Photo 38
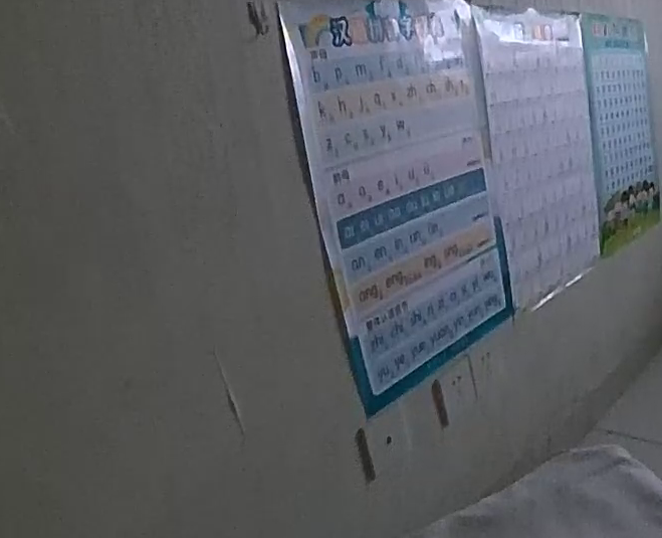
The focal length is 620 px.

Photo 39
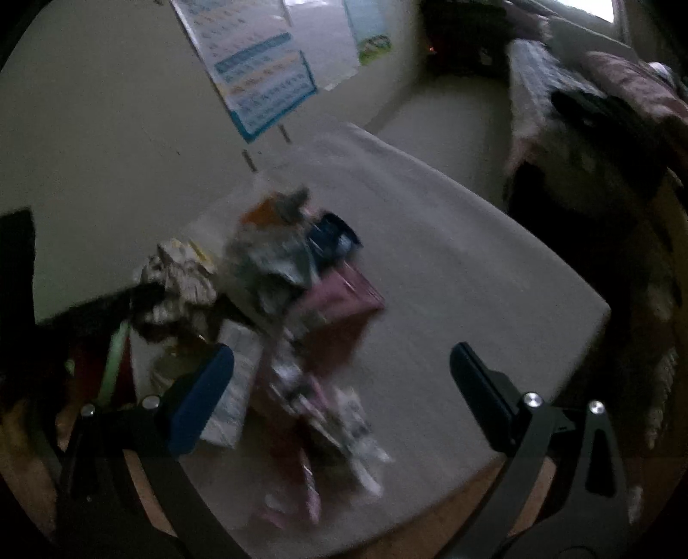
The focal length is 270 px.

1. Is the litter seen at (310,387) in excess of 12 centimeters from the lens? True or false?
true
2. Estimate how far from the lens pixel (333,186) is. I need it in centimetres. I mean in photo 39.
It's about 37.8 centimeters away.
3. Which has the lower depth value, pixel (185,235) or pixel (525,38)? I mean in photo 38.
Pixel (185,235) is in front.
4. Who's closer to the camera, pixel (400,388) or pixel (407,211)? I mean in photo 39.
Pixel (400,388) is closer.
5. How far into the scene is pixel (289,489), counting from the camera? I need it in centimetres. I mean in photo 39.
It's 16.9 centimeters away.
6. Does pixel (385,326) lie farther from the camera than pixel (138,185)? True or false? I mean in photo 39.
false
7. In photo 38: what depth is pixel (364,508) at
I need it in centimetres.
It's about 87.7 centimeters away.
